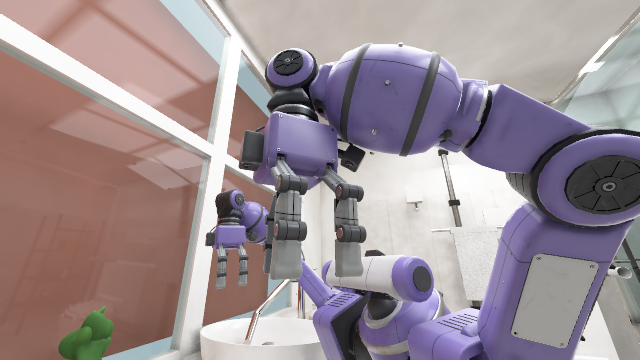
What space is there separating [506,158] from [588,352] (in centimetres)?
248.9

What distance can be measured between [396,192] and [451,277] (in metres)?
1.049

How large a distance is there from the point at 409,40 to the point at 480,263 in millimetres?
2089

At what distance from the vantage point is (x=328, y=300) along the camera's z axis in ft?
2.402

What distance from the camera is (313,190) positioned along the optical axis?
2.907m

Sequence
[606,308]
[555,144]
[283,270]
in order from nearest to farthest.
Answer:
[283,270], [555,144], [606,308]

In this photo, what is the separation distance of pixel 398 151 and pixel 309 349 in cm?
88.0

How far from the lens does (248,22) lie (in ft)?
5.628

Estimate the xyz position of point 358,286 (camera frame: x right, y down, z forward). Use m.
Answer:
(0.086, 0.237, 0.513)

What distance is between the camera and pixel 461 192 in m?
2.589

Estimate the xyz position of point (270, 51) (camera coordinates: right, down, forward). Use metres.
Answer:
(-0.419, -1.087, 1.950)

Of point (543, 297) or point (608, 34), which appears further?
point (608, 34)

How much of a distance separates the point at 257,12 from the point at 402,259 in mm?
1911

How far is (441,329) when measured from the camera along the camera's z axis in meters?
0.385

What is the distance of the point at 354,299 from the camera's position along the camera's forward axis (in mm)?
675

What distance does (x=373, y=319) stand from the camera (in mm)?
530

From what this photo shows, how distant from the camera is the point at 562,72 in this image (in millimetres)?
2207

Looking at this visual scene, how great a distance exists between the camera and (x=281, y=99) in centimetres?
27.9

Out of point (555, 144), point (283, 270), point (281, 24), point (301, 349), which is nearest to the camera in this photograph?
point (283, 270)

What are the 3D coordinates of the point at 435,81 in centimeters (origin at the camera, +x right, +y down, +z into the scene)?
(11.2, -9.6, 22.4)

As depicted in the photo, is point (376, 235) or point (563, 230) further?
point (376, 235)

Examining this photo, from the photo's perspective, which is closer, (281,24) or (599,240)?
(599,240)

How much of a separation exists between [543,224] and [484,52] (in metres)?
2.392
